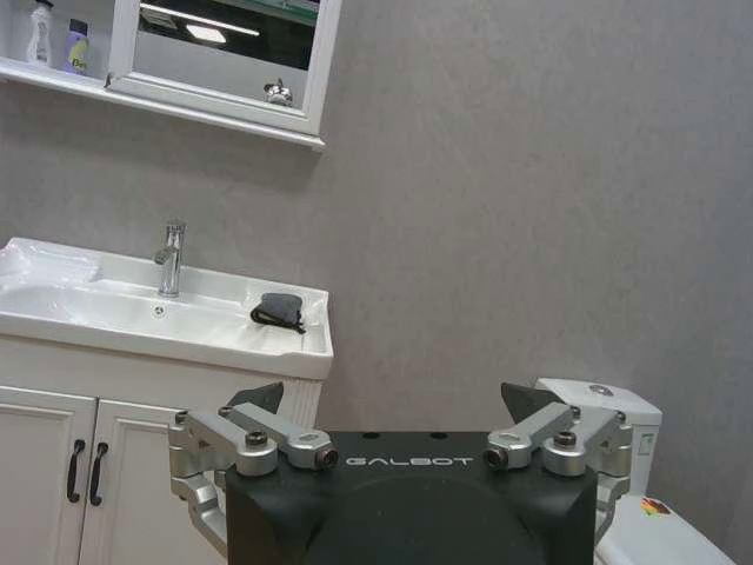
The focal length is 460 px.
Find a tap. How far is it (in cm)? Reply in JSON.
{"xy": [168, 256], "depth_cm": 108.9}
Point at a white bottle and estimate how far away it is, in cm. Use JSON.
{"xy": [40, 50], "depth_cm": 100.5}
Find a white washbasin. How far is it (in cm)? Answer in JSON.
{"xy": [68, 294], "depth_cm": 102.6}
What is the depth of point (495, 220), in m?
1.25
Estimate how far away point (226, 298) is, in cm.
119.4
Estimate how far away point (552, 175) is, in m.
1.25
